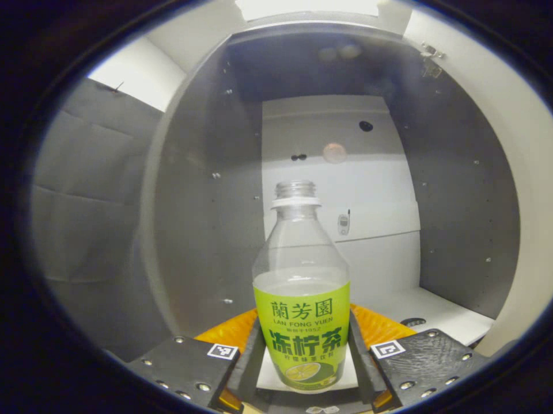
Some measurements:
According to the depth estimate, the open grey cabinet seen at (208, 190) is 19.8 centimetres from the camera.
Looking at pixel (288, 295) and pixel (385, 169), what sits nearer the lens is pixel (288, 295).
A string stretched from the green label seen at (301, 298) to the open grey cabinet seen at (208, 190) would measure 16.4 centimetres.
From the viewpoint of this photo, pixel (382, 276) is 34.3 centimetres away.
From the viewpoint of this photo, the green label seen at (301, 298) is 8.0 centimetres away.
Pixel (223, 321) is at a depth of 16.9 centimetres.
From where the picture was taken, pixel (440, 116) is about 18.6 centimetres away.
